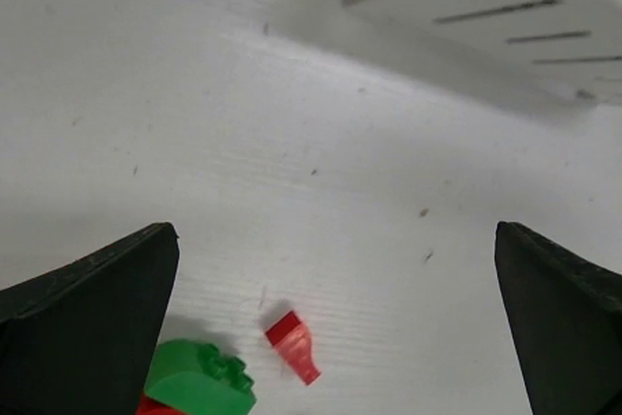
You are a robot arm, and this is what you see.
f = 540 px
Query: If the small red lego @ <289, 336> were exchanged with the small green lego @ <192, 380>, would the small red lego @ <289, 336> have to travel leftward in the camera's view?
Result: Yes.
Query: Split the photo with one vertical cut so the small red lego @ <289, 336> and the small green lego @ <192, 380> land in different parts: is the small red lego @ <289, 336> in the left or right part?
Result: Right.
